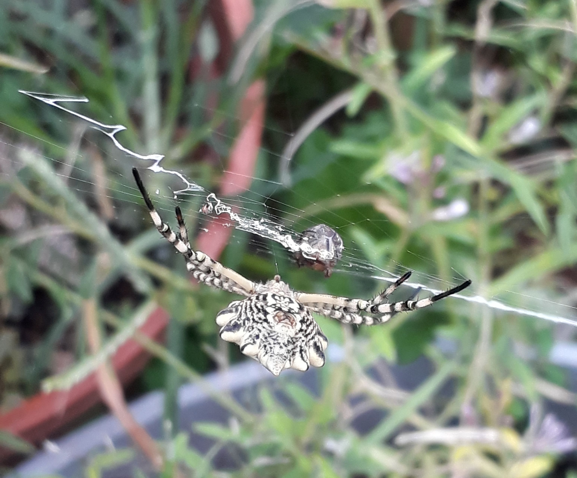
> Estimate the true distance between the narrow green leaf at column 409, row 405 and the spot at column 297, row 105.
a. 0.096 meters
b. 0.297 meters
c. 0.169 meters
d. 0.522 meters
a. 0.096 meters
> how far away is the spider at column 280, row 306 from the camera in this shot
a. 0.398 meters
b. 0.223 meters
c. 0.708 meters
d. 0.125 meters
d. 0.125 meters
> Depth estimate for the narrow green leaf at column 409, row 405, please.
a. 0.282 meters
b. 0.161 meters
b. 0.161 meters
> From the spot at column 277, row 49, how far is the spider at column 280, row 306?
a. 0.083 meters
b. 0.045 meters
a. 0.083 meters
> As seen in the photo, which lies farther from the camera: the spot at column 297, row 105 or the spot at column 102, row 162?
a. the spot at column 102, row 162
b. the spot at column 297, row 105
b. the spot at column 297, row 105
> how far away is the spot at column 329, row 165 from the camera in this shot
a. 0.194 meters
b. 0.132 meters
c. 0.286 meters
d. 0.421 meters
a. 0.194 meters
> Please tell me the depth of the spot at column 277, row 49 as seen from the camera.
a. 0.179 meters
b. 0.259 meters
a. 0.179 meters
